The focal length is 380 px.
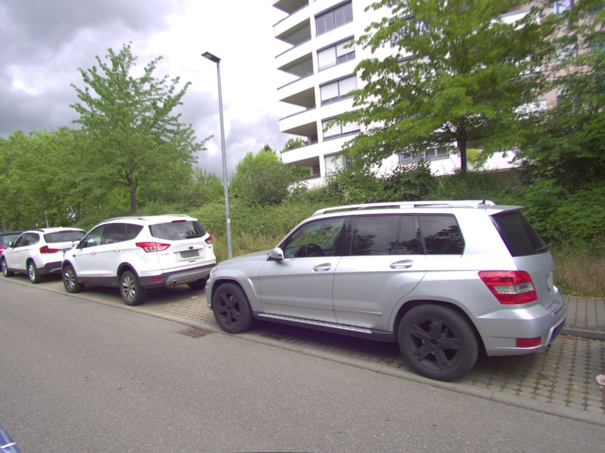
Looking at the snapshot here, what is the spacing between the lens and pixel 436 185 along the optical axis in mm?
9991

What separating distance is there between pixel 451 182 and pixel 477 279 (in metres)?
6.11

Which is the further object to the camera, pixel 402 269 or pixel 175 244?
pixel 175 244

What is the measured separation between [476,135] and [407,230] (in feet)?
29.3

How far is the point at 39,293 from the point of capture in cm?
900

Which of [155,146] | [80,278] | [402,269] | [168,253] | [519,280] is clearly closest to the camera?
[519,280]

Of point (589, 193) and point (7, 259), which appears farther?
point (7, 259)

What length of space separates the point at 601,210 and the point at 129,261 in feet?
28.6

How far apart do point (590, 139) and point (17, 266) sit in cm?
1500

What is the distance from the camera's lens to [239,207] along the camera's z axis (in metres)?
12.8

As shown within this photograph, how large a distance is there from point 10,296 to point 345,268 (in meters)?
8.75

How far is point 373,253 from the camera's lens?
156 inches

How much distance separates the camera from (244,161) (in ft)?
206

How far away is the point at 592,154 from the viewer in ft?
26.4

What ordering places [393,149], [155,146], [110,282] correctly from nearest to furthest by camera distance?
[110,282], [393,149], [155,146]

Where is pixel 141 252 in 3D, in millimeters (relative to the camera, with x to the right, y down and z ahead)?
(-2964, 470, 6770)

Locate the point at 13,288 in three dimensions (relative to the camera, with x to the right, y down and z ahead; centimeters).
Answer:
(-797, 166, 986)

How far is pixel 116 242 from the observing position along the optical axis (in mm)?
7281

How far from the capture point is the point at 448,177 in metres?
9.86

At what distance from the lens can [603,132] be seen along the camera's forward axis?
24.4 ft

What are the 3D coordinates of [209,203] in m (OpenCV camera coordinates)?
(-3.88, -0.95, 15.41)

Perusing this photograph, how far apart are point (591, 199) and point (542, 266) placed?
560 cm

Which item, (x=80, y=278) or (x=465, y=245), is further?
(x=80, y=278)
